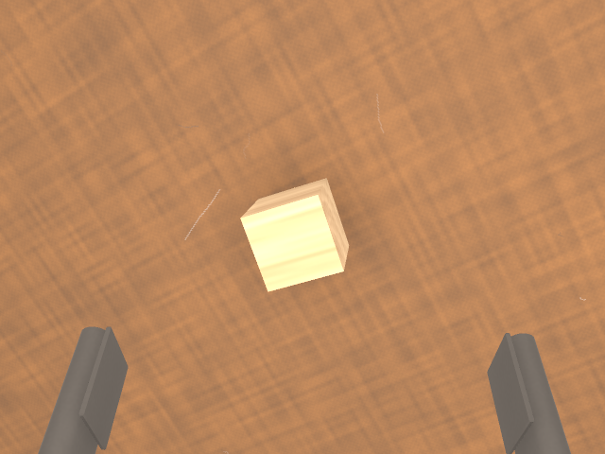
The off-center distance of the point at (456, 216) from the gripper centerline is six centimetres to the right.
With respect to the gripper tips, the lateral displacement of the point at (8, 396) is seventeen centimetres to the left.
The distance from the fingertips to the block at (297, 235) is ten centimetres.
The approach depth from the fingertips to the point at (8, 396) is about eight centimetres.
